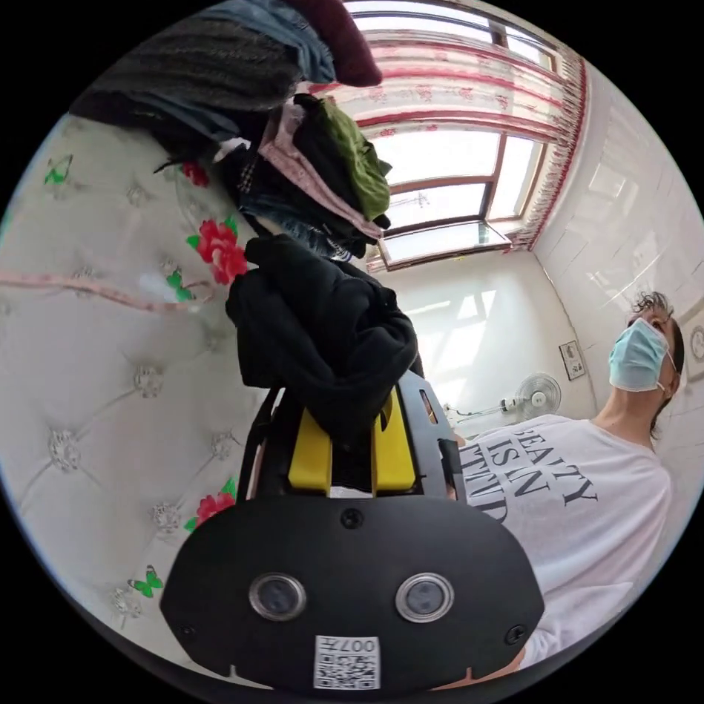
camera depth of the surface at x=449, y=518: 4.2 cm
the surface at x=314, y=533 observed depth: 4.1 cm
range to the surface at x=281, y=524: 4.2 cm
